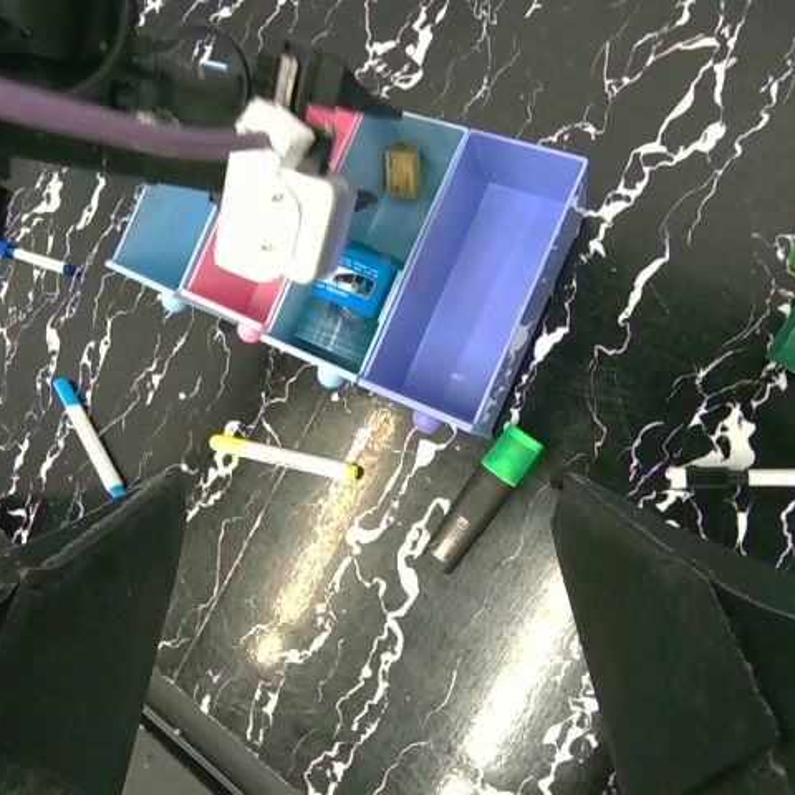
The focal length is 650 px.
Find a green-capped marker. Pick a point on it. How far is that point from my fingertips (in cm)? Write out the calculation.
Where the fingertips would meet: at (363, 489), depth ~ 14.9 cm
Green-capped marker: at (514, 454), depth ~ 41.1 cm
Forward = object depth - fingertip depth = 41.1 - 14.9 = 26.2 cm
Right of the fingertips ~ 9.2 cm
Down from the fingertips ~ 1.2 cm
Total distance = sqrt(forward**2 + right**2 + down**2) = sqrt(26.2**2 + 9.2**2 + 1.2**2) = 27.8 cm
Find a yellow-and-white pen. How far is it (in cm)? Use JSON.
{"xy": [229, 446], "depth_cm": 50.1}
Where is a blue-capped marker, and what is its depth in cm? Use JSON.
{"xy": [111, 481], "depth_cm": 53.6}
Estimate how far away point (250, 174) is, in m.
0.239
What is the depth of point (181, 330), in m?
0.537
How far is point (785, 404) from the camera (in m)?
0.373
